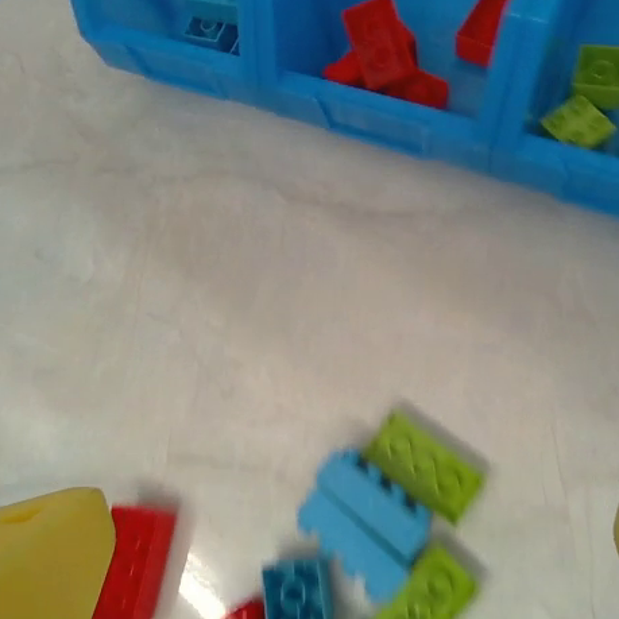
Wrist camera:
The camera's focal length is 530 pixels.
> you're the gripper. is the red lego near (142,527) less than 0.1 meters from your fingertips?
no
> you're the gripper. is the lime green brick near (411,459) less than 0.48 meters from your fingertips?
yes
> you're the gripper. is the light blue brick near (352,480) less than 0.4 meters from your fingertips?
yes
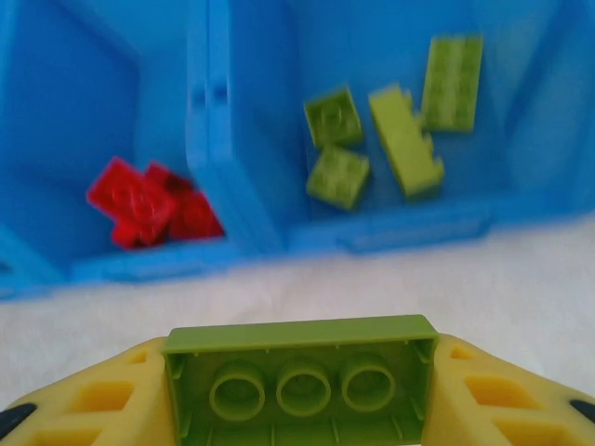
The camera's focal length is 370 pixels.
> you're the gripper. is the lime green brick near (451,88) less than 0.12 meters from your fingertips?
no
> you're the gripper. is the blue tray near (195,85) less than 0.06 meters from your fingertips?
no
